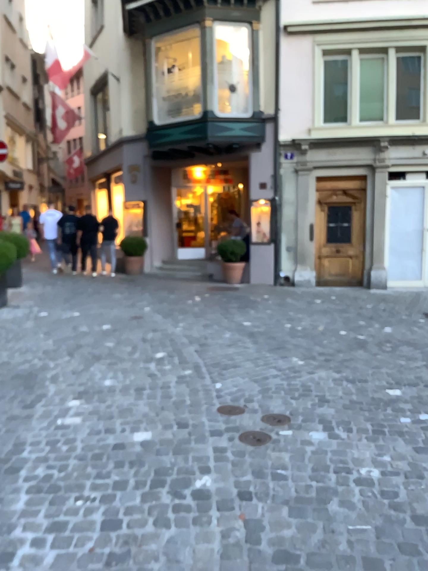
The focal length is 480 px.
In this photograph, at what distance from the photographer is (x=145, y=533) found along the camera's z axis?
6.69 ft

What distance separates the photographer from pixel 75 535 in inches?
80.1

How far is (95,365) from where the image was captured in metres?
4.51

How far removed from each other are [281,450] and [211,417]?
645mm

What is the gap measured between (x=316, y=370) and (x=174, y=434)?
67.6 inches

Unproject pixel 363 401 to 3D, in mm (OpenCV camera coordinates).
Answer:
(1079, 877, 3467)

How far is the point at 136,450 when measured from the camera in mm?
2775

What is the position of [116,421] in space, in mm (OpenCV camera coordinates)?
(-644, 942, 3199)

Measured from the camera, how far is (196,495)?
2.31 meters

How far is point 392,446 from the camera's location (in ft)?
9.06

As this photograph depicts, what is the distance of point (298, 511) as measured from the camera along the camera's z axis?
2.17 m

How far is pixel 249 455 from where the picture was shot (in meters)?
2.71

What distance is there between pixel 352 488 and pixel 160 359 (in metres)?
2.66

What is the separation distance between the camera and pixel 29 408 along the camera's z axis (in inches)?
136

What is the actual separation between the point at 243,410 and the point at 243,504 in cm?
115

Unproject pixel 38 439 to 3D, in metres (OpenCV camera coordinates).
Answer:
(-1.07, 0.98, 2.95)
